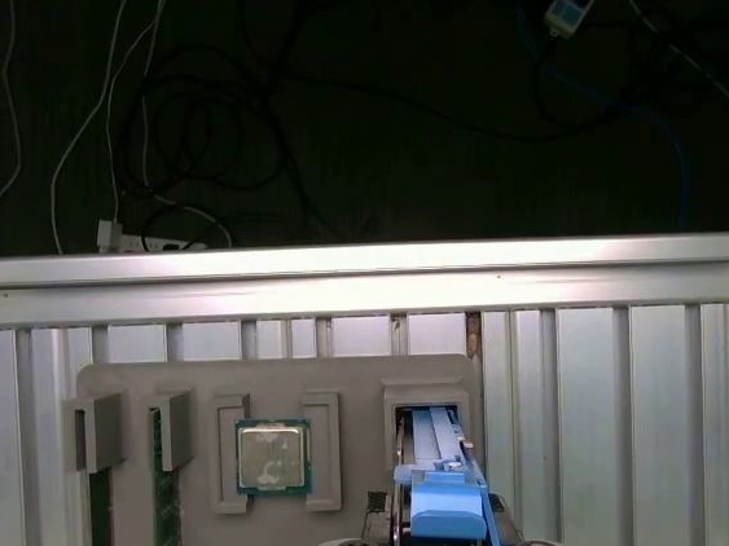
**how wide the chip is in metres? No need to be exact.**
0.04m

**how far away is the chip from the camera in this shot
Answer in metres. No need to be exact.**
0.25m

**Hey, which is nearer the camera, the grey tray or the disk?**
The disk

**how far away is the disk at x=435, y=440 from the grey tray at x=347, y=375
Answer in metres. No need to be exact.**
0.09m

